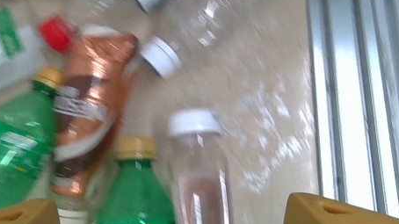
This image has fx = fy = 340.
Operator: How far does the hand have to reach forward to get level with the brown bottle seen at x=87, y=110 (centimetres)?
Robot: 15.5
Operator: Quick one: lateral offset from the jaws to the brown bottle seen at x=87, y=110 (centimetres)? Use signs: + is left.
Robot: 6.2
